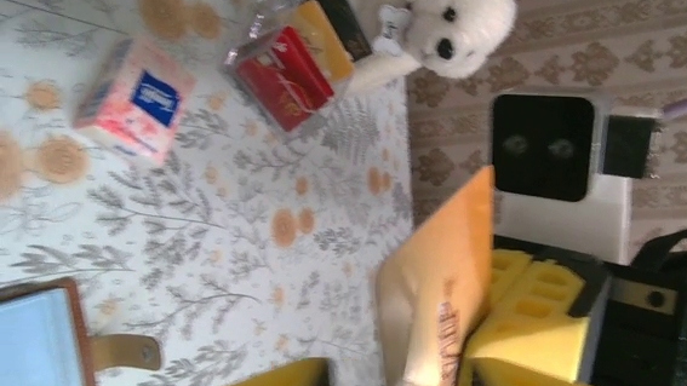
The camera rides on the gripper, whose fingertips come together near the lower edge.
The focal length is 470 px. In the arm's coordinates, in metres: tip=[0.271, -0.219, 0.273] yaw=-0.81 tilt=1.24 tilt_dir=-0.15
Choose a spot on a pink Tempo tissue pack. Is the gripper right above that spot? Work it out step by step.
Pink Tempo tissue pack: at (130, 114)
Where the gripper would land: (400, 378)
Offset right in the image: about 0.099 m, ignoring height (the point only appears left of the landing spot because of the viewpoint)
Offset up in the image: about 0.127 m
Image right, in the arm's axes = (cos(yaw), sin(yaw)) = (cos(-0.81), sin(-0.81)) = (0.689, -0.724)
Image up, in the arm's axes = (-sin(yaw), cos(yaw)) = (0.724, 0.689)
Move = offset right * image right + offset up * image up = 0.099 * (0.689, -0.724) + 0.127 * (0.724, 0.689) = (0.160, 0.016) m
Target = tip + move = (0.271, -0.219) + (0.160, 0.016) = (0.431, -0.203) m
Length of the move = sqrt(0.160^2 + 0.016^2) = 0.161 m
Lined up (within 0.02 m)? 0.161 >= 0.02, so no
